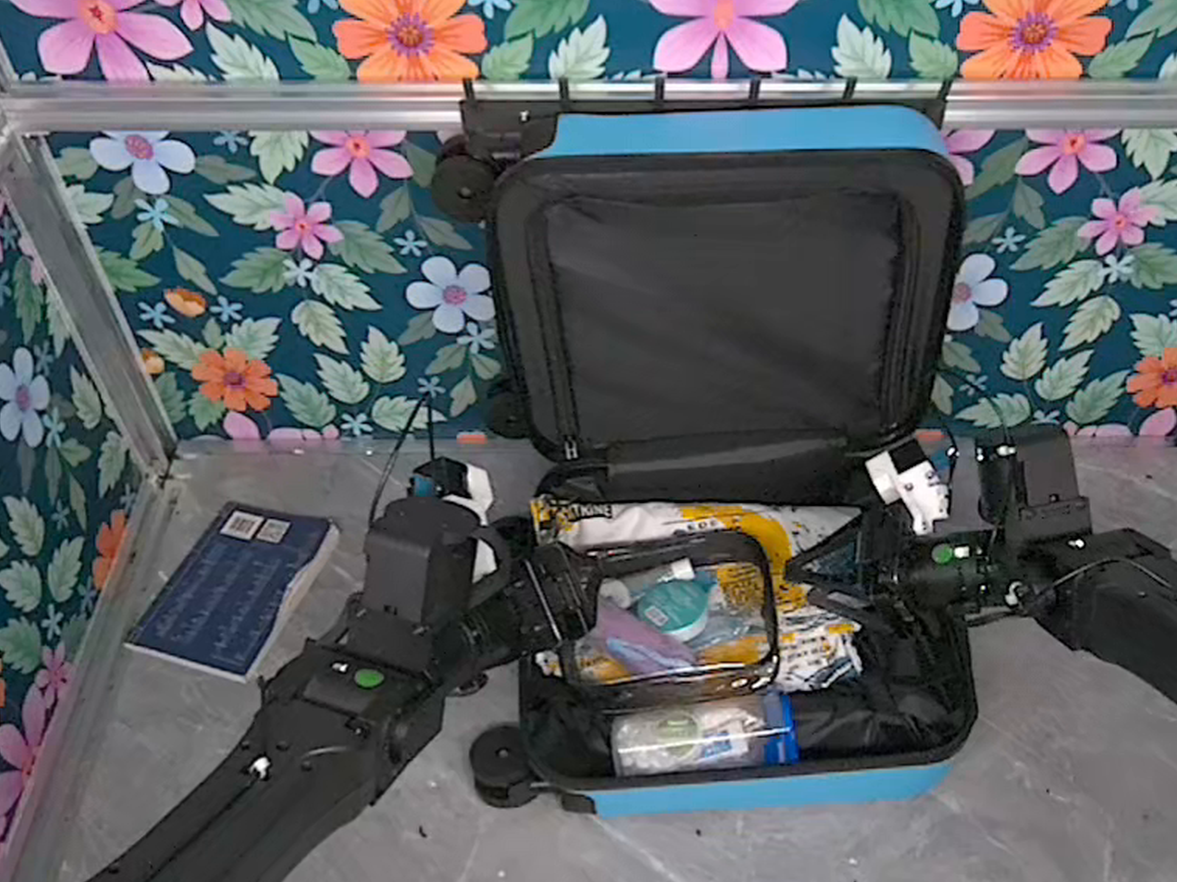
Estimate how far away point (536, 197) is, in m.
0.856
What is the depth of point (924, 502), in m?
0.874
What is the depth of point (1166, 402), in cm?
122.6
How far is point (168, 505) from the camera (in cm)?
119.7
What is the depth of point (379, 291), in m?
1.101
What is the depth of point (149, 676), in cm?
105.3
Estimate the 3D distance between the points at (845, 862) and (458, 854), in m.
0.317
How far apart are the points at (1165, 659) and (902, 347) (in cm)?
43.2
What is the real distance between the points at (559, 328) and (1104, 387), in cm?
61.1
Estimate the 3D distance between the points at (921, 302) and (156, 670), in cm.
76.0
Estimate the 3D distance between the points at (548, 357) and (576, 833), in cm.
40.5
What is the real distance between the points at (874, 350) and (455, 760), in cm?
51.0
